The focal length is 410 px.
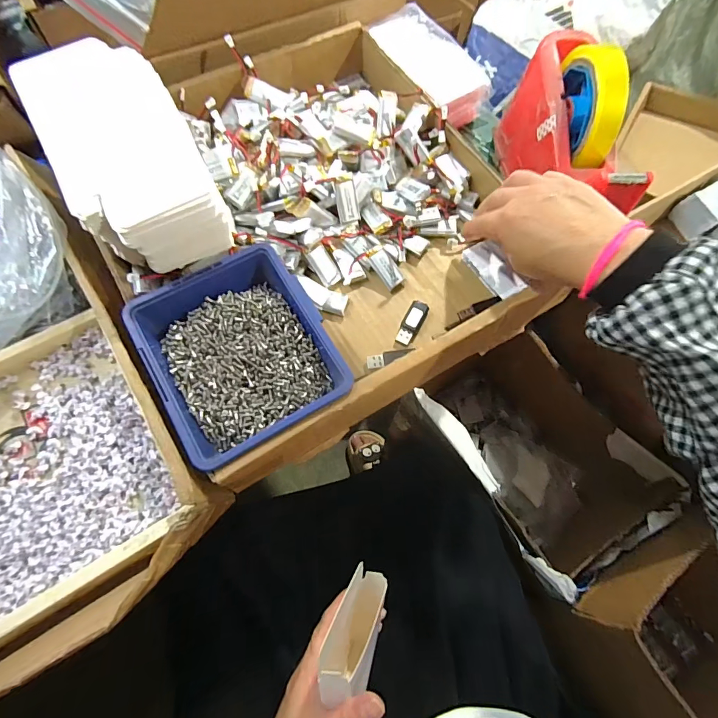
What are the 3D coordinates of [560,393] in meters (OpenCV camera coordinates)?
(0.395, 0.069, 0.795)

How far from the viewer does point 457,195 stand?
0.400 m

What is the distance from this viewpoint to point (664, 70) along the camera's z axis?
91.5 centimetres

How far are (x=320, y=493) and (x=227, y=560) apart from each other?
0.127 meters

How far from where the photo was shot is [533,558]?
0.645m

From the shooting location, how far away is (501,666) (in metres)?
0.399

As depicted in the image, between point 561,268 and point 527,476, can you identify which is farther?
point 527,476

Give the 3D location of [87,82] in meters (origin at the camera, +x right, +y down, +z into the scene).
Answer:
(-0.206, -0.210, 0.307)

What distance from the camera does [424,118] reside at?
0.406 metres

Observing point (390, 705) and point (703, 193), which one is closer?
point (390, 705)

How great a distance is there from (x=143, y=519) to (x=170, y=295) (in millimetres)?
165

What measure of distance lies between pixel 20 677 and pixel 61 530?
0.082 metres

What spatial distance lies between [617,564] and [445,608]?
42.1 cm

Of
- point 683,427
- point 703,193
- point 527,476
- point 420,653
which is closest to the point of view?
point 683,427

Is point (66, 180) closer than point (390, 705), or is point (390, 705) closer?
point (66, 180)

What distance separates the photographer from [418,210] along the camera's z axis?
1.291ft

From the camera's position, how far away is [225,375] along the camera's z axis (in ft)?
1.012

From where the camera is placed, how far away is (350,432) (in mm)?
1054

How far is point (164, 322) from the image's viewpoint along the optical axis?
1.040 ft

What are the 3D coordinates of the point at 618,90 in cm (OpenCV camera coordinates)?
(20.8, -21.5, 32.5)

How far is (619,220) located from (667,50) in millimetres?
1006

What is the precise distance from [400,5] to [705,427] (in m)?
0.554

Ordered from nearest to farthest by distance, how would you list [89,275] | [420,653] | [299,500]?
1. [89,275]
2. [420,653]
3. [299,500]
